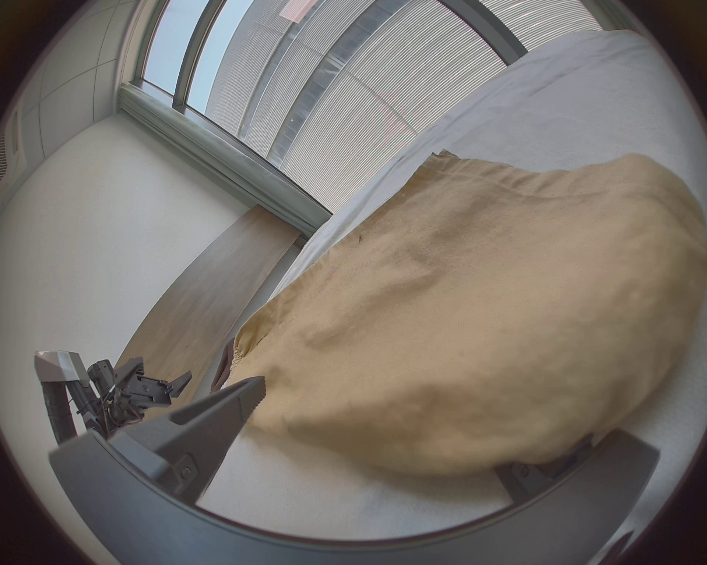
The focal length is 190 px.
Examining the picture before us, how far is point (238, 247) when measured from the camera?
102.9 centimetres

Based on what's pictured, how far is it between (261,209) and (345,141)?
2.409 feet

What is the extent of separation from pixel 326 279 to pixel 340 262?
0.025 m

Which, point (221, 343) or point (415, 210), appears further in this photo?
point (221, 343)

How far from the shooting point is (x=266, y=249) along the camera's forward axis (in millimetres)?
1128

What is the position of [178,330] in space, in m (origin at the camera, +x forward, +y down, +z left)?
(0.685, 0.224, 0.815)

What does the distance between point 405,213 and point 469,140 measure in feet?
0.541

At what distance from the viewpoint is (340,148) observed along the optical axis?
0.939m

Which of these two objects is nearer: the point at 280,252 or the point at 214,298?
the point at 214,298

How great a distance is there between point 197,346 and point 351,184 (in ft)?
3.914

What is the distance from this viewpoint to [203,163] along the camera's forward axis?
99.4cm

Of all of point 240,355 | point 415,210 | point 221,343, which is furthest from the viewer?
point 221,343

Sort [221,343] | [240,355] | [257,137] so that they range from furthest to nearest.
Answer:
1. [257,137]
2. [221,343]
3. [240,355]

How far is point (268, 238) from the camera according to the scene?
1.171 meters

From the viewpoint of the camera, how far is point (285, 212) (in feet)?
3.943

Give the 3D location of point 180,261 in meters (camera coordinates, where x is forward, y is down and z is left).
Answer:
(0.830, -0.120, 0.950)

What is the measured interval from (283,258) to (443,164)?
1.202 m

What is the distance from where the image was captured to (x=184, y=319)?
72.0 centimetres

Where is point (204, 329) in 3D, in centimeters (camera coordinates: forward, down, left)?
(76.0, 22.2, 71.1)

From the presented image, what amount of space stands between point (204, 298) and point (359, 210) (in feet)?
2.902

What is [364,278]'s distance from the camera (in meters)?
0.142

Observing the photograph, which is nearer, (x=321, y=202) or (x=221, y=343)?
(x=221, y=343)

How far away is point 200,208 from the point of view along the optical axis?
100.0cm
